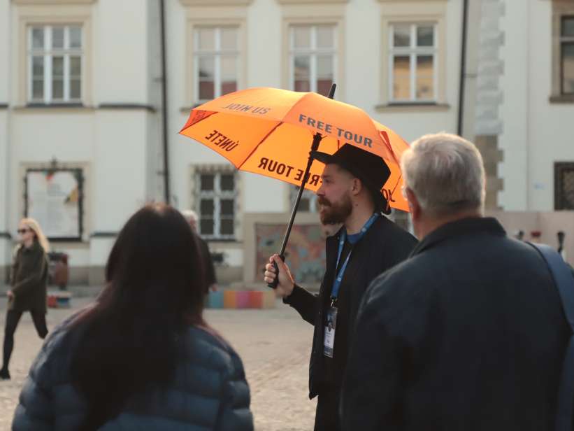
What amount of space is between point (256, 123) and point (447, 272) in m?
3.26

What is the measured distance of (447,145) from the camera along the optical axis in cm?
327

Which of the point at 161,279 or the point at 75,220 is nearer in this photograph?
the point at 161,279

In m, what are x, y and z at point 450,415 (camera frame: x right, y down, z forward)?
(0.42, 0.51, 3.05)

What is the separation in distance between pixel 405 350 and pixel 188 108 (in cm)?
2493

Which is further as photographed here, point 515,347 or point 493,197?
point 493,197

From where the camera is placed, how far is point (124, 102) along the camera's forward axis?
27310mm

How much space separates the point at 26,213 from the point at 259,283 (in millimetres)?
6686

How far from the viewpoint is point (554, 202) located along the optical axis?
26.1 meters

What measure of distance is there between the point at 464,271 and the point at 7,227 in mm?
25595

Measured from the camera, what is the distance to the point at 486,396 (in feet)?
10.0

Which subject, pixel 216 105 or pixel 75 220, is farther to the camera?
pixel 75 220

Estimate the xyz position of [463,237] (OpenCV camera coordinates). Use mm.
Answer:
(472, 59, 3166)

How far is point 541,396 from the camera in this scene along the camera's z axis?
10.2 feet

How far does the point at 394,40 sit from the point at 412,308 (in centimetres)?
2482

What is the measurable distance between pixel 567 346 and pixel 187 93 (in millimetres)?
25015

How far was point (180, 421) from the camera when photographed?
2921 mm

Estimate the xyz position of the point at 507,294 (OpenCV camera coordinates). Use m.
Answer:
(0.58, 0.21, 3.09)

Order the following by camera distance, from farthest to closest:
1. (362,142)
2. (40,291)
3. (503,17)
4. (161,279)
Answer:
(503,17) > (40,291) > (362,142) > (161,279)

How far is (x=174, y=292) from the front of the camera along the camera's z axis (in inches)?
117

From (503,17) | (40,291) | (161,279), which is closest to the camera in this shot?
(161,279)

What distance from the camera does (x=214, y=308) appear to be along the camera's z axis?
22474 mm

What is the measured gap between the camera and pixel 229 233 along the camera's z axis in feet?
90.9
